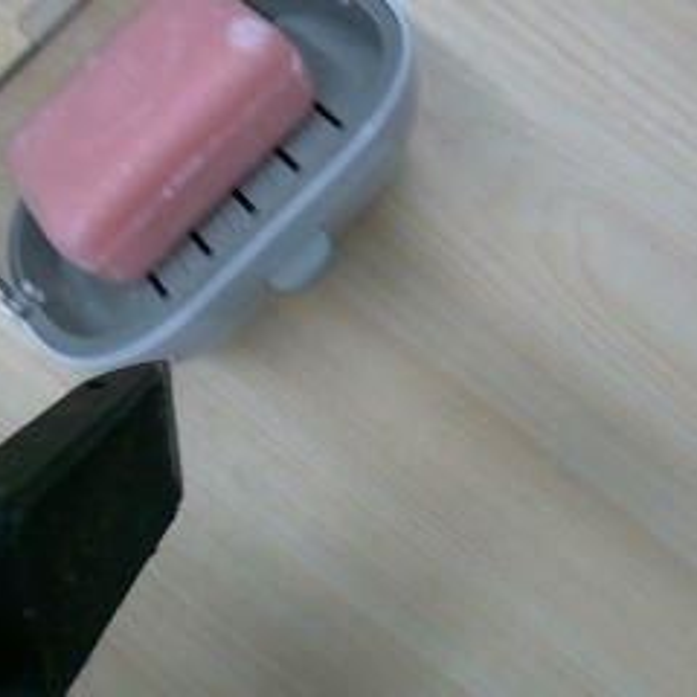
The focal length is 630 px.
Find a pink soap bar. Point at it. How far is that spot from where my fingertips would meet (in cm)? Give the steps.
Where the fingertips would meet: pixel (455, 384), depth: about 11.2 cm
Pink soap bar: pixel (169, 114), depth: about 15.7 cm
Forward = object depth - fingertip depth = 15.7 - 11.2 = 4.5 cm
Right of the fingertips: about -6.8 cm
Down from the fingertips: about -6.5 cm
Total distance = sqrt(forward^2 + right^2 + down^2) = sqrt(4.5^2 + (-6.8)^2 + (-6.5)^2) = 10.4 cm
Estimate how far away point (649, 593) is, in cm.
21.1
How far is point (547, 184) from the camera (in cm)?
21.3
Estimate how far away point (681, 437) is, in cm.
21.1
